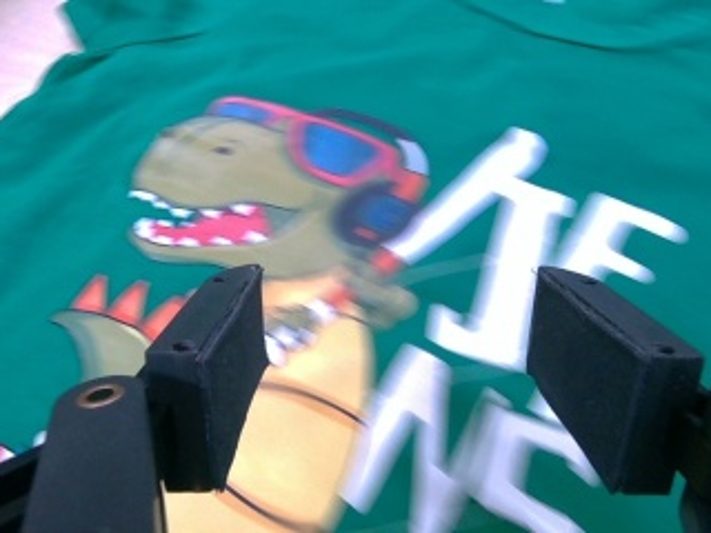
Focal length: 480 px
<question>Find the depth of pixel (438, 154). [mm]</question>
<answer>approx. 178 mm</answer>
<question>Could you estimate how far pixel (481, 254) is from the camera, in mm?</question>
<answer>approx. 158 mm</answer>
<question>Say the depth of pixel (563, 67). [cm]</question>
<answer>approx. 19.3 cm</answer>
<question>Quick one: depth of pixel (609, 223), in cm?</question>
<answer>approx. 16.0 cm</answer>
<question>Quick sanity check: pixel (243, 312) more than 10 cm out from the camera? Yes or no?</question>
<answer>no</answer>
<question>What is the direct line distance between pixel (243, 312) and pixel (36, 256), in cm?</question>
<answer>approx. 12.8 cm</answer>
